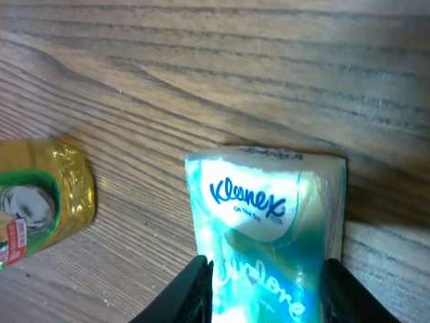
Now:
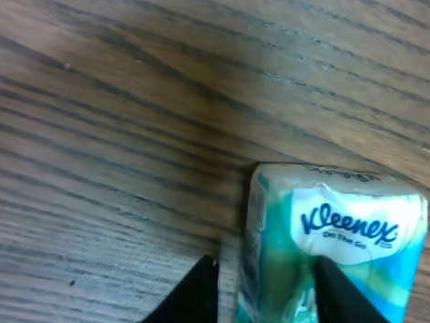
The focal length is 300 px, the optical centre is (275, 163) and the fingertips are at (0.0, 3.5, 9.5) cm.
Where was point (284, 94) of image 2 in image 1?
[233, 88]
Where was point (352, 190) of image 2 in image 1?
[248, 163]
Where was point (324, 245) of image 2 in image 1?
[234, 218]
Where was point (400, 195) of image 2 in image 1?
[293, 171]
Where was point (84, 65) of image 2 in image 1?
[126, 89]
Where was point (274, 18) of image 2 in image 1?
[215, 28]
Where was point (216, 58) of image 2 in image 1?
[186, 69]
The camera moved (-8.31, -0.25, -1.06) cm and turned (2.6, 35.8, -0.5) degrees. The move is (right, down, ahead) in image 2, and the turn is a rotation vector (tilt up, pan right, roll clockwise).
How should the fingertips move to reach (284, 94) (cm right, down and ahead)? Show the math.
Match in image 1: (233, 88)
Lens distortion: small
With the camera's turn undone = (233, 88) rotated by (-2.6, -35.8, 0.5) degrees = (-9, 77)
Shift in x = -9 - 284 = -293 px
Pixels from centre = -9 - 275 = -284 px
Depth = (focal length * move right - pixels from centre * move ahead) / shift = (300 * (-8.31) - (-284) * (-1.06)) / (-293) = (-2493 - 301.04) / (-293) = -2794.04 / (-293) = 9.5 cm
Right of the camera = (x - centre x) * depth / focal length = (284 - 275) * 9.5 / 300 = 0.3 cm
Down from the camera = (y - centre y) * depth / focal length = (94 - 163) * 9.5 / 300 = -2.2 cm
From the fingertips = (right, down, depth) - fingertips = (0.3, -2.2, 9.5) - (0.0, 3.5, 9.5) = (0.3, -5.7, 0.0) cm
Is that point where the fingertips would close? no
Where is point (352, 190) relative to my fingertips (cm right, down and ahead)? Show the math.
Match in image 1: (248, 163)
Lens distortion: small
With the camera's turn undone = (248, 163) rotated by (-2.6, -35.8, 0.5) degrees = (14, 178)
Shift in x = 14 - 352 = -338 px
Pixels from centre = 14 - 275 = -261 px
Depth = (focal length * move right - pixels from centre * move ahead) / shift = (300 * (-8.31) - (-261) * (-1.06)) / (-338) = (-2493 - 276.66) / (-338) = -2769.66 / (-338) = 8.2 cm
Right of the camera = (x - centre x) * depth / focal length = (352 - 275) * 8.2 / 300 = 2.1 cm
Down from the camera = (y - centre y) * depth / focal length = (190 - 163) * 8.2 / 300 = 0.7 cm
From the fingertips = (right, down, depth) - fingertips = (2.1, 0.7, 8.2) - (0.0, 3.5, 9.5) = (2.1, -2.8, -1.3) cm
Is that point where the fingertips would close? no
